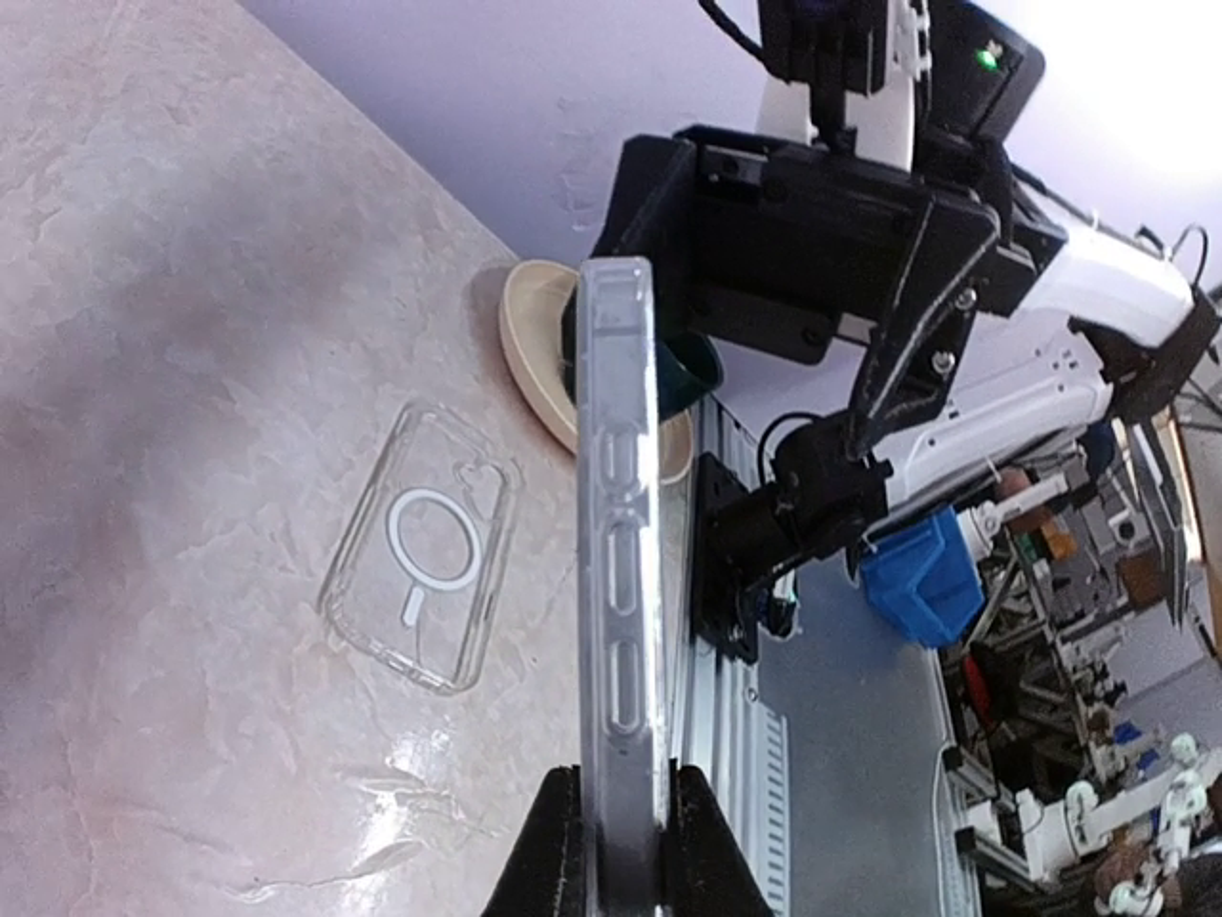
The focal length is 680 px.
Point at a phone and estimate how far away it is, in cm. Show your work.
Position in the image: (621, 535)
Opposite edges: (578, 588), (660, 586)
Span in the image = sqrt((660 - 578)**2 + (588 - 586)**2) = 82 px
Physical span ~ 1.0 cm
Depth = focal length * physical span / span in the image = 680 * 1.0 / 82 = 8.3 cm
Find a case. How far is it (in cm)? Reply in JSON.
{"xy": [411, 570], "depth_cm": 30.7}
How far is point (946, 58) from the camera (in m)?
0.20
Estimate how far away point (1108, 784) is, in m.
2.08
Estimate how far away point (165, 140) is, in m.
0.30
